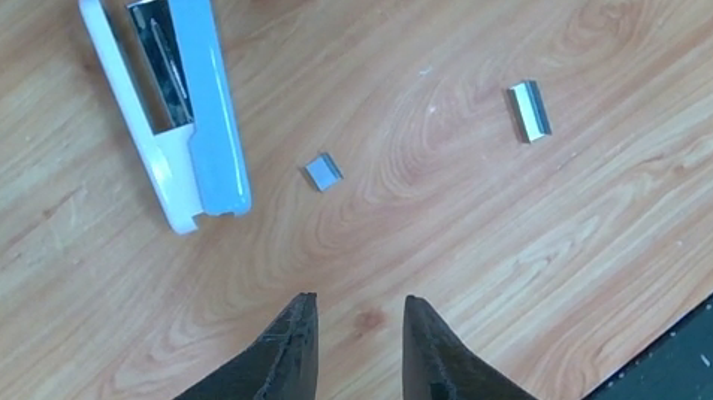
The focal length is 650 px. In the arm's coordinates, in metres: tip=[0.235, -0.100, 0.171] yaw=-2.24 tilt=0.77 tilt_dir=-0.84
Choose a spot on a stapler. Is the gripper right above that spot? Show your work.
Stapler: pixel (192, 151)
Spot straight below the gripper: (302, 221)
Gap right in the picture ≈ -0.048 m
Gap up in the picture ≈ 0.033 m
Picture right, in the arm's axes = (cos(yaw), sin(yaw)) = (cos(-2.24), sin(-2.24)) = (-0.620, -0.784)
Picture up, in the arm's axes = (-sin(yaw), cos(yaw)) = (0.784, -0.620)
Move = gap right · picture right + gap up · picture up = -0.048 · (-0.620, -0.784) + 0.033 · (0.784, -0.620) = (0.056, 0.017) m
Target = tip + move = (0.235, -0.100) + (0.056, 0.017) = (0.291, -0.083) m
Distance to move = √(0.056² + 0.017²) = 0.059 m
Lined up (within 0.02 m)? 0.059 ≥ 0.02, so no
